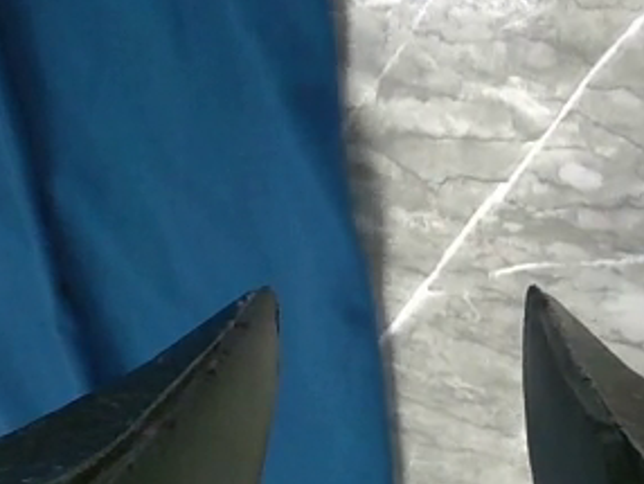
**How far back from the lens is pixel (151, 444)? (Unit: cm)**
8.9 cm

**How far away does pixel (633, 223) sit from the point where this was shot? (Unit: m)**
0.202 m

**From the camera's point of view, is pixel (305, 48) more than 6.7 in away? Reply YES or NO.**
YES

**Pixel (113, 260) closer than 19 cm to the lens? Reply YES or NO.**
NO

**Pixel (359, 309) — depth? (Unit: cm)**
25.2 cm

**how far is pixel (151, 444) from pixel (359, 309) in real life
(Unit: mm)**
165 mm

